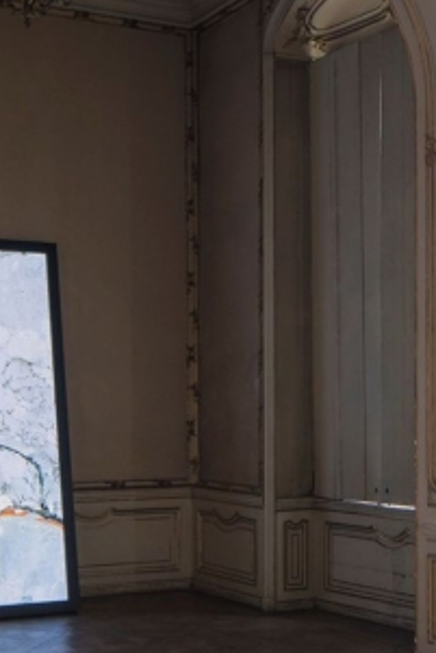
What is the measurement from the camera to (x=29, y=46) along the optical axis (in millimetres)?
7527

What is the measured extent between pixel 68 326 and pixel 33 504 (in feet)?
3.34

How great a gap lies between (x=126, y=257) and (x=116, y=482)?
4.22 feet

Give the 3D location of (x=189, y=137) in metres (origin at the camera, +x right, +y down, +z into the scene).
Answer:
(-0.17, -1.13, 8.01)

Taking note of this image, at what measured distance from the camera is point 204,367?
796 centimetres

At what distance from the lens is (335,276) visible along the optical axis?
736 cm

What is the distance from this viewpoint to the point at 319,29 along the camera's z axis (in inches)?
289

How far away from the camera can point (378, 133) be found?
7069 millimetres

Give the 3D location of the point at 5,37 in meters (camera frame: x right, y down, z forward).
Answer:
(-1.20, -1.63, 7.45)

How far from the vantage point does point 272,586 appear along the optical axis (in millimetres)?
7328

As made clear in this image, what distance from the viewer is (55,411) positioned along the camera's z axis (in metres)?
7.41

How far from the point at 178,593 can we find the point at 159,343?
4.64 feet

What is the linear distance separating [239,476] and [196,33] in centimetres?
264

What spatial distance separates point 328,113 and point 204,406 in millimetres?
1864

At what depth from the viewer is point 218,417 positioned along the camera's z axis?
7.83 meters

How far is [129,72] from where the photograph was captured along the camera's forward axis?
7.83 meters

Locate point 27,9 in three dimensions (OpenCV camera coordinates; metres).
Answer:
(-0.90, -1.49, 6.19)

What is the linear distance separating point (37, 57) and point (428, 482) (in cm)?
338
